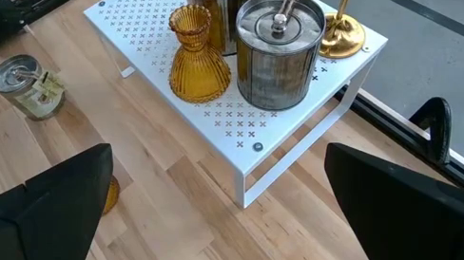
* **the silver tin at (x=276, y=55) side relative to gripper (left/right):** Right
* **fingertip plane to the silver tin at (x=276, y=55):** 6 in
